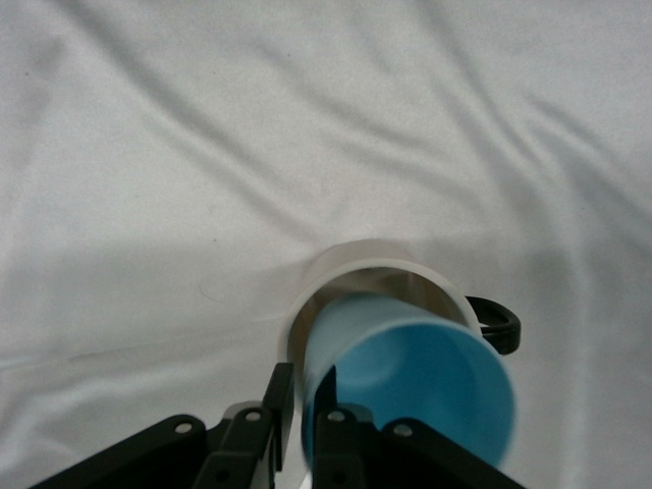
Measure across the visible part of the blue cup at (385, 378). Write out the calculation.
Physical size ~ 7.5 cm
Endpoints: (303, 377), (508, 380)
Apparent size = sqrt((508 - 303)**2 + (380 - 377)**2) = 205 px
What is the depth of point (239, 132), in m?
0.248
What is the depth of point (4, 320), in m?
0.269
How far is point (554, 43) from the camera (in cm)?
23.8
